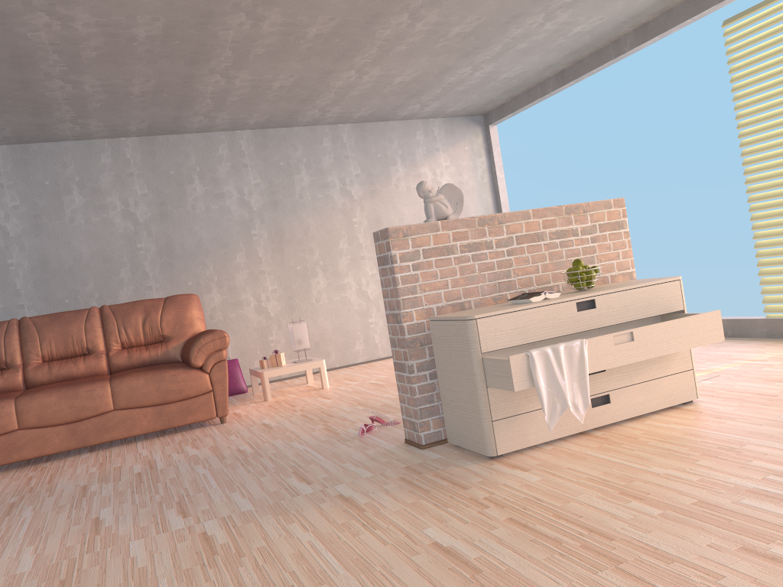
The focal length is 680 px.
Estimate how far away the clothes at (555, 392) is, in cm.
272.3
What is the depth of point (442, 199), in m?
3.318
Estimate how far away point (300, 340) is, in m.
5.741
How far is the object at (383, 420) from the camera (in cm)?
386.5
